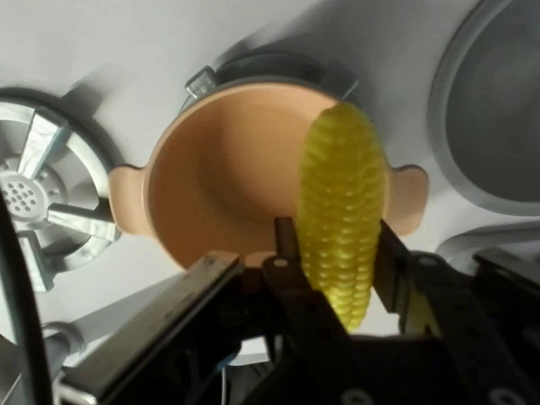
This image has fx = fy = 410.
1. Depth of pixel (81, 267) from the viewer, in centimeters? Answer in JSON.
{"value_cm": 31.2}
2. Depth of the yellow maize at (342, 185) from the viewer, in centimeters? Answer in JSON.
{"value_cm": 12.7}
3. Depth of pixel (188, 113) from the viewer, in centimeters? Answer in JSON.
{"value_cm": 17.9}
